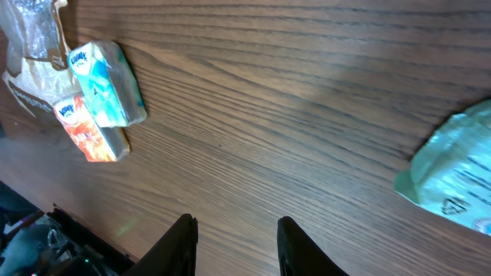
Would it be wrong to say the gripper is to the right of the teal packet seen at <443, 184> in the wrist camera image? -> yes
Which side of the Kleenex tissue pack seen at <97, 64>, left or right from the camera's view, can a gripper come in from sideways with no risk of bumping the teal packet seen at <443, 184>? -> left
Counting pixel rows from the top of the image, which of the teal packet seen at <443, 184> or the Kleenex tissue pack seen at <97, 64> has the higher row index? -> the teal packet
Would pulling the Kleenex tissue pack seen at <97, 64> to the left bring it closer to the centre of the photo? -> no
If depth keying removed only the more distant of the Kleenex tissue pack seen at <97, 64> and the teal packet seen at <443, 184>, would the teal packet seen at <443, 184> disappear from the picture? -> no
